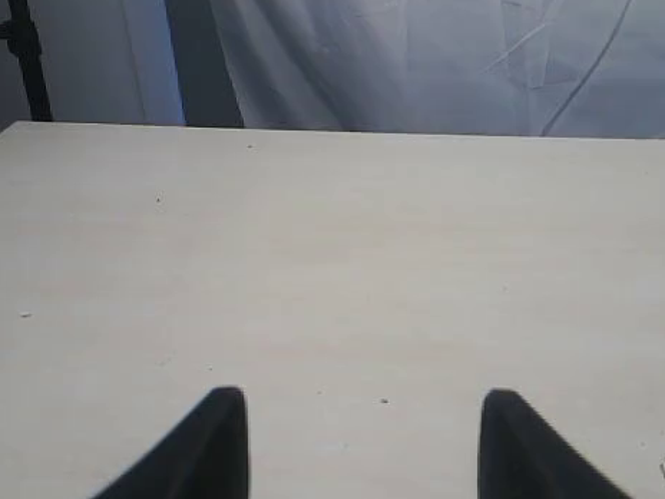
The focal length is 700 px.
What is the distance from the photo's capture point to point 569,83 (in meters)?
0.790

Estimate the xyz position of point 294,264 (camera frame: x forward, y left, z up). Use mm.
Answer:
(494, 27, -11)

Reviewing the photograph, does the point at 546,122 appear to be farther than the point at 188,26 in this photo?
No

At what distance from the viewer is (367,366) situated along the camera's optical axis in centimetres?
40.1

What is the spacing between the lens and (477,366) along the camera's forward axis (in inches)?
15.62

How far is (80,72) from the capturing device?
108.7 centimetres

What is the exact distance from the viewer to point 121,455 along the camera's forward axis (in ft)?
1.161

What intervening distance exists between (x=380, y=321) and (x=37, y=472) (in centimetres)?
20.2

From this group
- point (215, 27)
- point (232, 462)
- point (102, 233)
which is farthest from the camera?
point (215, 27)

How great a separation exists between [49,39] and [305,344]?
0.812m

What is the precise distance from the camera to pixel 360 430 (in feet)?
1.182

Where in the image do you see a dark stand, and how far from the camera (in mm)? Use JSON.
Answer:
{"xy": [25, 30], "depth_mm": 776}

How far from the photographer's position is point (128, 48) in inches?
43.59

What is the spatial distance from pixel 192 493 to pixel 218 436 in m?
0.012

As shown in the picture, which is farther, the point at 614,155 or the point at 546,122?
the point at 546,122

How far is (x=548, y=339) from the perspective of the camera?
415 mm

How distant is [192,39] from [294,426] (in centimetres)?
78.5

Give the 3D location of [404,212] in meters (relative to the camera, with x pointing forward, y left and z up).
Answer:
(0.553, -0.057, 0.029)
